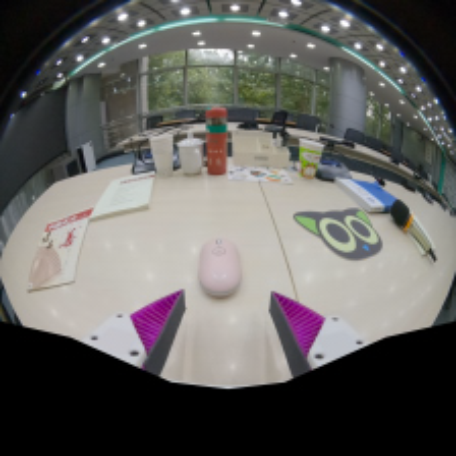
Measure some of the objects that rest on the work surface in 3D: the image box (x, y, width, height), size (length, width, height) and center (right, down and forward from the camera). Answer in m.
pink computer mouse: [200, 238, 40, 59]; [0.091, 0.057, 0.030]; [-0.012, 0.057, 0.250] m

